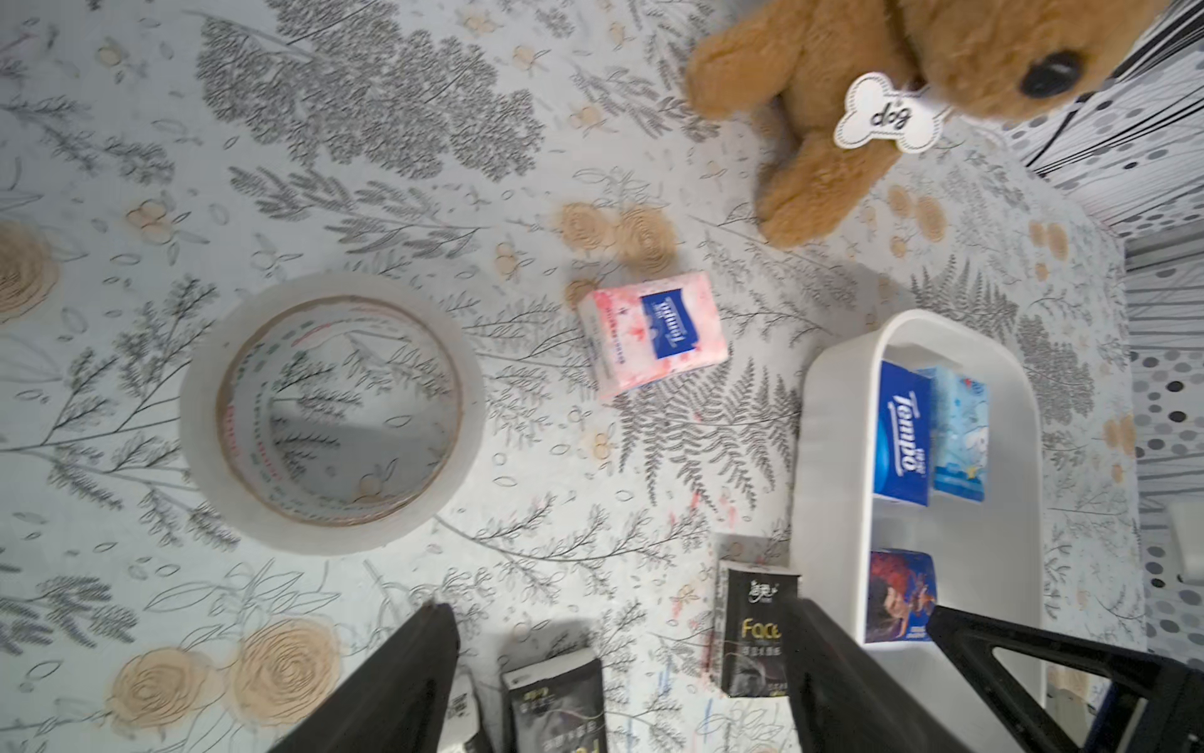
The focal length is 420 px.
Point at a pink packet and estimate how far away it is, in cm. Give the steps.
Pixel: (654, 327)
Edges: (592, 347), (719, 314)
Size in the image = sqrt((719 - 592)**2 + (347 - 314)**2) = 131 px
Physical size ~ 7.6 cm
Depth = focal length * physical size / size in the image = 420 * 7.6 / 131 = 24.4 cm
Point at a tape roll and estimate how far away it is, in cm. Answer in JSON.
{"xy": [332, 393], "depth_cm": 19.3}
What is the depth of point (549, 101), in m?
0.250
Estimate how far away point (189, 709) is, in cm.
16.4
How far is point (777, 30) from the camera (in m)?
0.248
